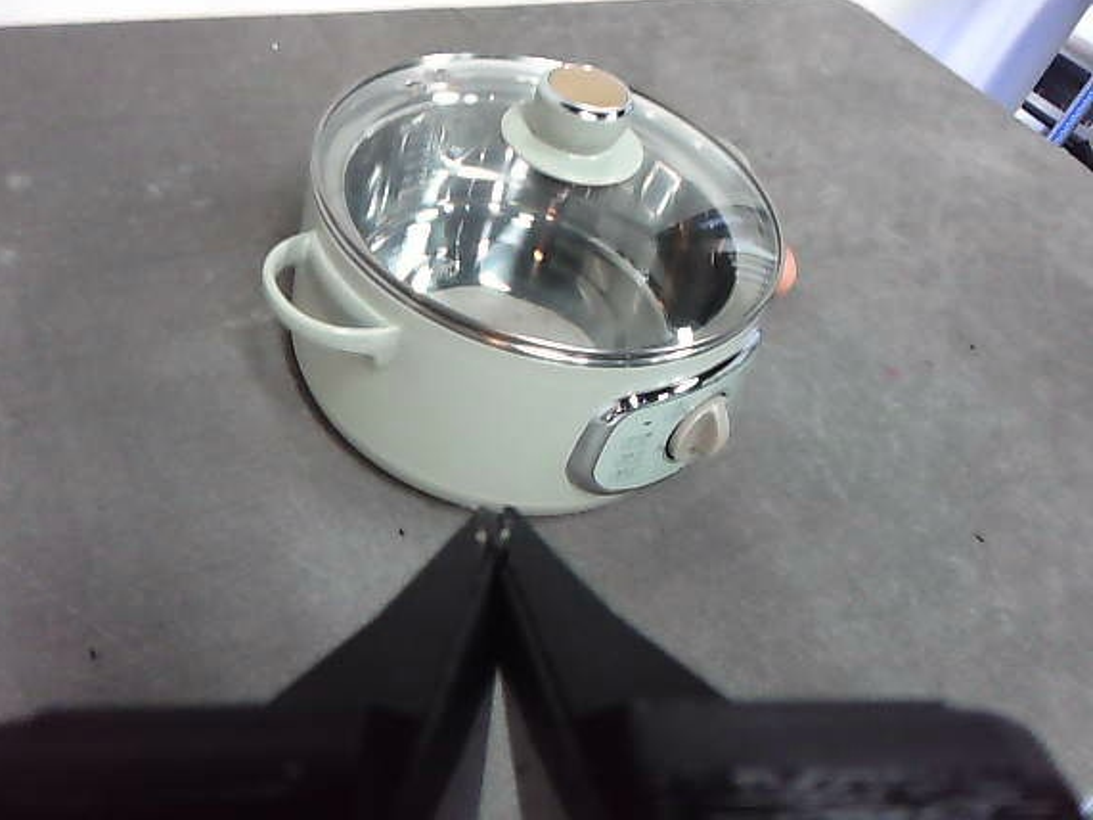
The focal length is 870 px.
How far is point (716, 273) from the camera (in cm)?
46.7
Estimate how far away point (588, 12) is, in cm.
92.3
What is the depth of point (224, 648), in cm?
38.6
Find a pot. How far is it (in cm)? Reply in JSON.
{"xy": [519, 284], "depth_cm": 55.4}
